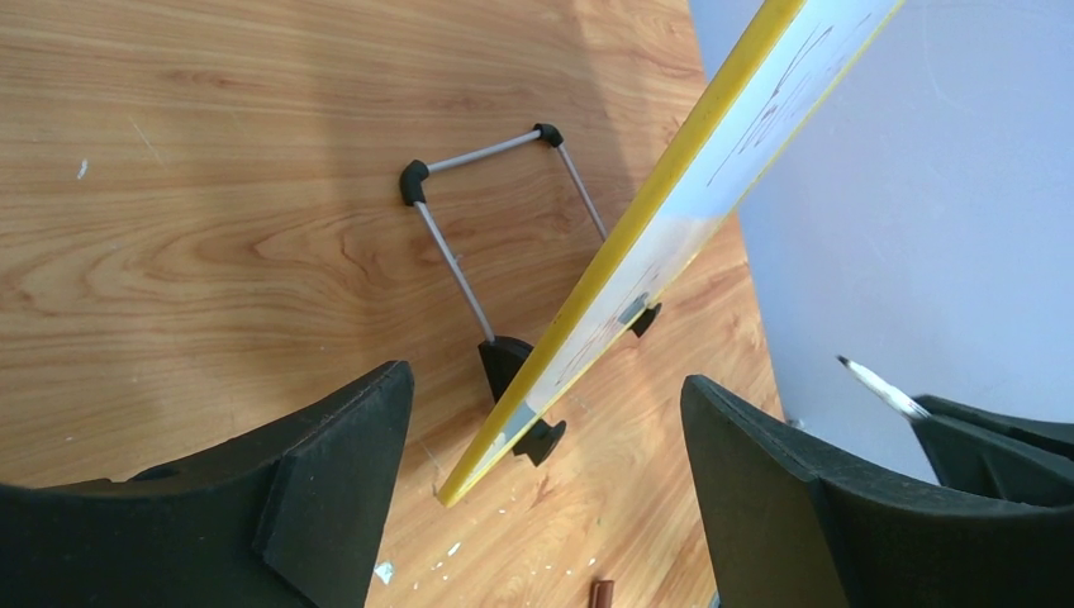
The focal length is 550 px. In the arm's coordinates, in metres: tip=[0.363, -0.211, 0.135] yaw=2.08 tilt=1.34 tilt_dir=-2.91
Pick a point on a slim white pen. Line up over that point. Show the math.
Slim white pen: pixel (889, 393)
Where the gripper would land: (314, 413)
Error right in the picture ≈ 0.222 m
Error up in the picture ≈ 0.025 m
Picture right, in the arm's axes = (cos(yaw), sin(yaw)) = (cos(2.08), sin(2.08)) = (-0.487, 0.873)
Picture up, in the arm's axes = (-sin(yaw), cos(yaw)) = (-0.873, -0.487)
Move = error right × picture right + error up × picture up = 0.222 × (-0.487, 0.873) + 0.025 × (-0.873, -0.487) = (-0.130, 0.182) m
Target = tip + move = (0.363, -0.211) + (-0.130, 0.182) = (0.233, -0.029) m
Length of the move = √((-0.130)² + 0.182²) = 0.224 m
Lined up before the move (within 0.02 m)? 0.224 ≥ 0.02, so no
